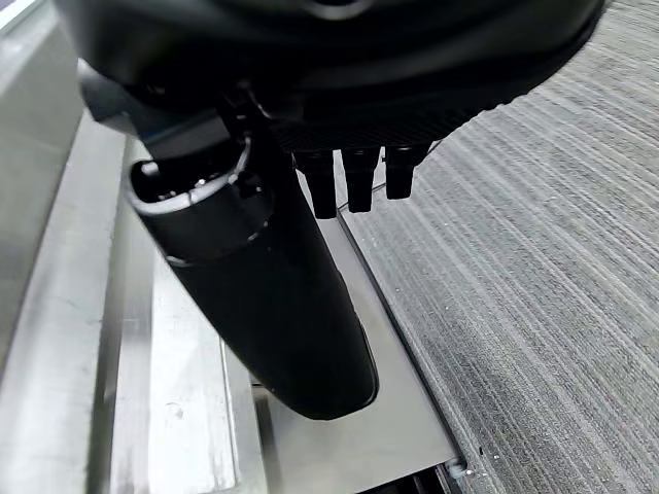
Seen from the camera, the point at 130,175 lies at a depth of 6.1 centimetres.
Weighing the point at 328,279 against the point at 592,170 for camera distance, the nearer is the point at 328,279.
A straight line from the point at 522,200 to the point at 130,175 would be 71.0 centimetres long.
Taking depth into account, the point at 299,383 and the point at 328,279 are 3.2 centimetres apart.
From the look of it, the point at 299,383 is 8.8 centimetres from the camera.
As the crow flies, the point at 465,278 to the point at 592,170 is 29.1 centimetres.
The camera sees the point at 522,200 at a depth of 62.3 centimetres.
The distance between the lens and the point at 465,278 is 63.7 centimetres.
